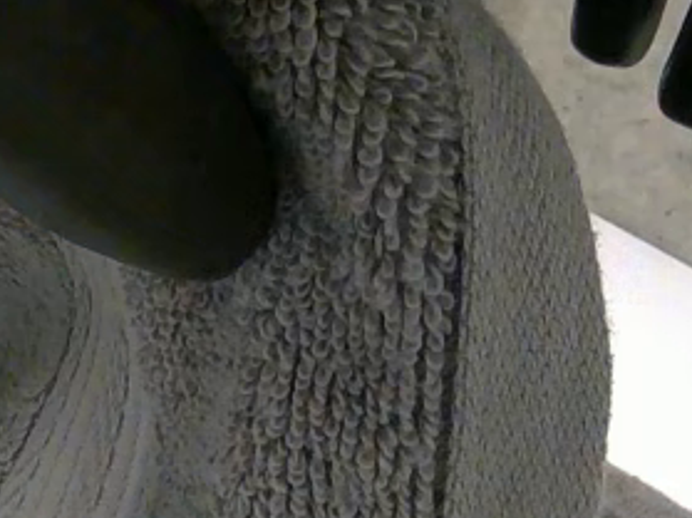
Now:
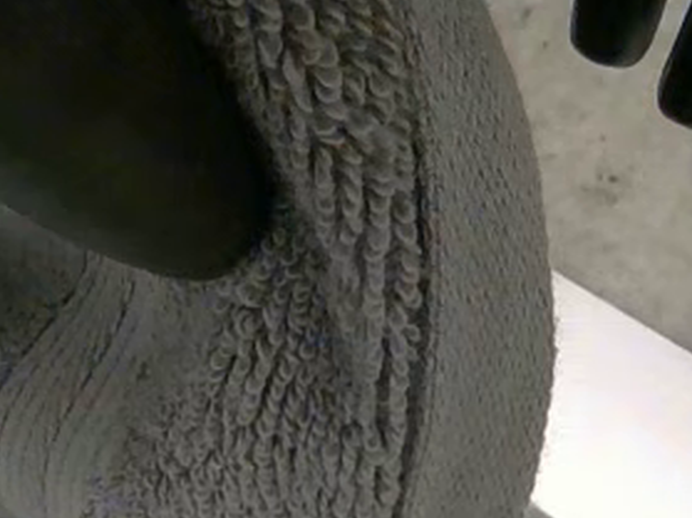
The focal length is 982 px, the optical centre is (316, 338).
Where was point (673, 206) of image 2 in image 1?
out of view
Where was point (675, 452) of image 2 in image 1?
out of view
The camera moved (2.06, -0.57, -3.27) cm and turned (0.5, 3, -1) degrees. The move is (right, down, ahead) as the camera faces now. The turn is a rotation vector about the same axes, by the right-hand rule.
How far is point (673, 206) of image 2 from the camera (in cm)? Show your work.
Same point in image 1: out of view, so can't triangulate
Depth by eye ≈ 66.7 cm
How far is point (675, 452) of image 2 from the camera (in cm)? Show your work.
Same point in image 1: out of view, so can't triangulate
Depth by eye ≈ 55.2 cm
